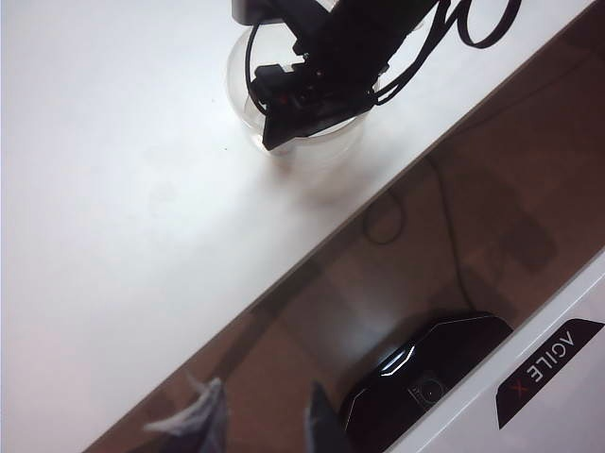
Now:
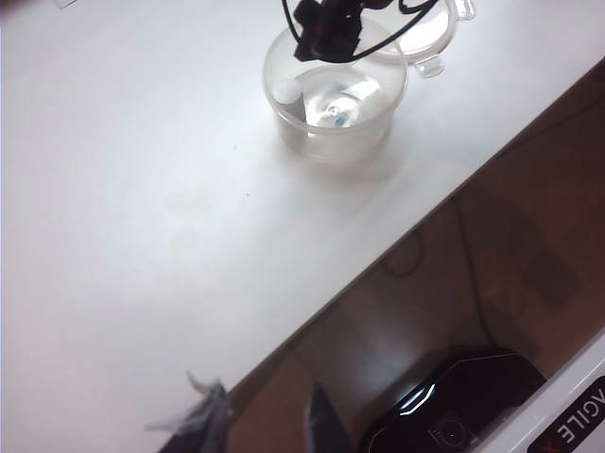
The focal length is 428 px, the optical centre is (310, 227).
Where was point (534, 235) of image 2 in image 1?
[513, 202]
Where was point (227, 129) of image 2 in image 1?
[203, 85]
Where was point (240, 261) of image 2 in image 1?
[219, 216]
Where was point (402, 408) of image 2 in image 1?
[383, 369]
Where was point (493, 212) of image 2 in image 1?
[474, 181]
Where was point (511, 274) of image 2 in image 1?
[490, 240]
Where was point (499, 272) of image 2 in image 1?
[478, 238]
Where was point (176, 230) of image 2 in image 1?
[153, 186]
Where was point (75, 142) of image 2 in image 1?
[47, 98]
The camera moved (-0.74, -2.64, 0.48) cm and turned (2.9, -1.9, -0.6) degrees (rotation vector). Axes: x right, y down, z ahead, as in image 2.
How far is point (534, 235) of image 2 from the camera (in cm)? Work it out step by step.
Match in image 1: (513, 202)
Lens distortion: small
Without the rotation = (513, 202) rotated by (-2.9, 1.9, 0.6) degrees = (530, 226)
Parallax in y = 226 - 235 = -9 px, too small to triangulate
Estimated depth ≈ 122.1 cm
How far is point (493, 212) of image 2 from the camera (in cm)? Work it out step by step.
Match in image 1: (474, 181)
Lens distortion: small
Without the rotation = (474, 181) rotated by (-2.9, 1.9, 0.6) degrees = (490, 204)
Parallax in y = 204 - 212 = -8 px, too small to triangulate
Estimated depth ≈ 124.6 cm
